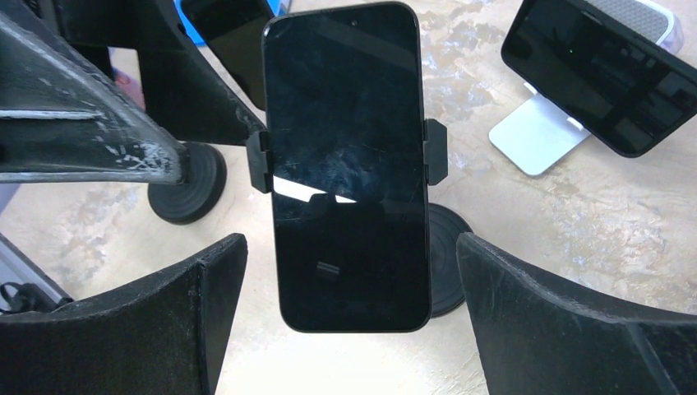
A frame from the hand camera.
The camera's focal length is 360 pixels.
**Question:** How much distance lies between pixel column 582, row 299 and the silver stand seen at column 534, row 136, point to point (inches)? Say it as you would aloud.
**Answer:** twelve inches

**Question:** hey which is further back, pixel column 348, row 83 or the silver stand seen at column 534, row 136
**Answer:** the silver stand seen at column 534, row 136

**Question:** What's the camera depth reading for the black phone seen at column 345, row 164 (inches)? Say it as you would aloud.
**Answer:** six inches

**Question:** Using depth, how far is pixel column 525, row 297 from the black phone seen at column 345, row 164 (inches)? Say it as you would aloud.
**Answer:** four inches

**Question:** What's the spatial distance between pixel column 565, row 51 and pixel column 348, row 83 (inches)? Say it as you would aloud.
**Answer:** nine inches

